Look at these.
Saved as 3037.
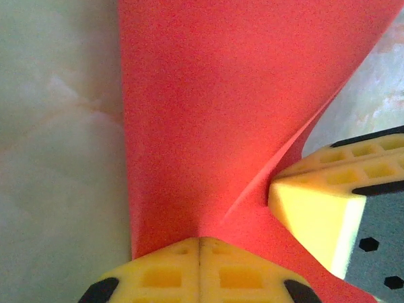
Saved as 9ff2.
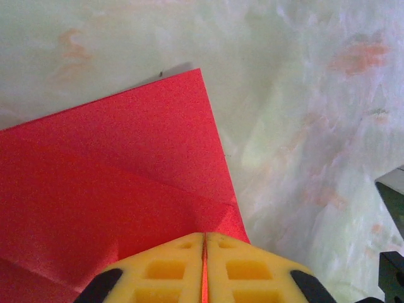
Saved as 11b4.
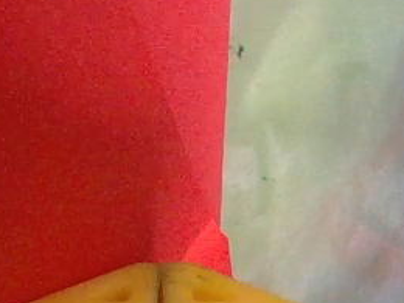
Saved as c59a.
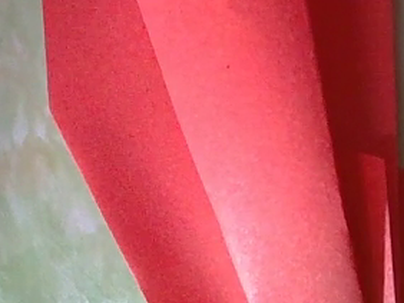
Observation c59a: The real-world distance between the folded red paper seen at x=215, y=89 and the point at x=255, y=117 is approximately 0.4 inches.
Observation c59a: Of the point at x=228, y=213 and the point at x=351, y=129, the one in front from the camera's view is the point at x=351, y=129.
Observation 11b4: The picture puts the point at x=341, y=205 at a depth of 6.1 inches.
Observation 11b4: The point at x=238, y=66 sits 4.5 inches from the camera.
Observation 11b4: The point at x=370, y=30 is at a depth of 6.0 inches.
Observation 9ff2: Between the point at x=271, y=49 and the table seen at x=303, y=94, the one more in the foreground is the point at x=271, y=49.
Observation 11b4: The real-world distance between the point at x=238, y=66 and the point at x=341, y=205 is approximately 2.3 inches.
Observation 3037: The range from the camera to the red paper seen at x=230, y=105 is 3.6 inches.
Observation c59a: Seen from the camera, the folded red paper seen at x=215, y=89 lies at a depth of 3.5 inches.
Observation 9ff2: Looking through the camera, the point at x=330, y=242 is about 7.1 inches away.
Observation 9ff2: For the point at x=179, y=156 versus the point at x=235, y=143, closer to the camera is the point at x=179, y=156.
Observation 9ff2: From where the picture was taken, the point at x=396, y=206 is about 3.9 inches away.
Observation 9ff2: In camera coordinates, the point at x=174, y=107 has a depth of 3.3 inches.
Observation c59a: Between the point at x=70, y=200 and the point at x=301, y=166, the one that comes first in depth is the point at x=301, y=166.
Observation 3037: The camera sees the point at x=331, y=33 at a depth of 5.0 inches.
